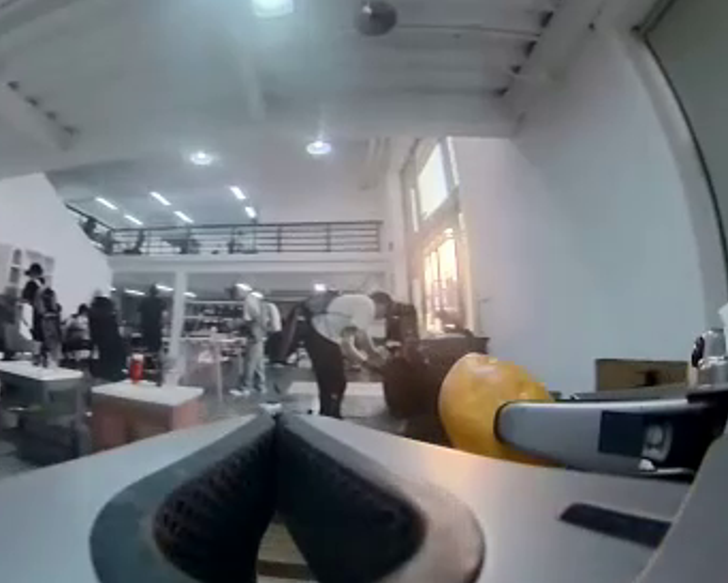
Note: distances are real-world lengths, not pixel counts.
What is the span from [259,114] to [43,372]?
2.698 m

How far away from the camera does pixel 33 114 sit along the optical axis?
1457 millimetres

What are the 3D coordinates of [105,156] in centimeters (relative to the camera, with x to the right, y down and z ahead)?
(-212.4, -113.6, 201.2)

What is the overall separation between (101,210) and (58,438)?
403.7 centimetres

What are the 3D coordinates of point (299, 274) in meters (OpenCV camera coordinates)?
(-1.039, -0.276, 5.270)

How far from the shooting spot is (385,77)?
7.512 feet

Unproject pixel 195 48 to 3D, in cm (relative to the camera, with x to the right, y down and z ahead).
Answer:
(-97.0, -153.4, 150.5)

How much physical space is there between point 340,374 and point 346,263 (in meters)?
3.120

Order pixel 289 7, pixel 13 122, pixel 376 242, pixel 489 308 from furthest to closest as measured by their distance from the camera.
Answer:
pixel 376 242 > pixel 489 308 > pixel 13 122 > pixel 289 7

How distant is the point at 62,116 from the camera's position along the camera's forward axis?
1.678 meters

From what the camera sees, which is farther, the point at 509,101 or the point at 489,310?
the point at 489,310

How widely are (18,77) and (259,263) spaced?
4.094 metres

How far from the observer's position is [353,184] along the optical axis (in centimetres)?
559.0

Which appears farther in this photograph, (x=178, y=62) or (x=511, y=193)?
(x=511, y=193)

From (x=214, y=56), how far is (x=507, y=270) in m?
2.894

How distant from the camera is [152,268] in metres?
4.592

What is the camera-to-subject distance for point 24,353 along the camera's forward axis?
211.4cm

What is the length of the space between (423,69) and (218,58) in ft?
5.026

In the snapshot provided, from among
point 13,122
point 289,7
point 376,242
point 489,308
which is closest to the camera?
point 289,7

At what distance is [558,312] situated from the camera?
7.427ft

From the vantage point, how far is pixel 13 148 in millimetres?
1797

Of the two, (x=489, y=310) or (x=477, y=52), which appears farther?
(x=489, y=310)

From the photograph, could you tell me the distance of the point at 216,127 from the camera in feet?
7.089
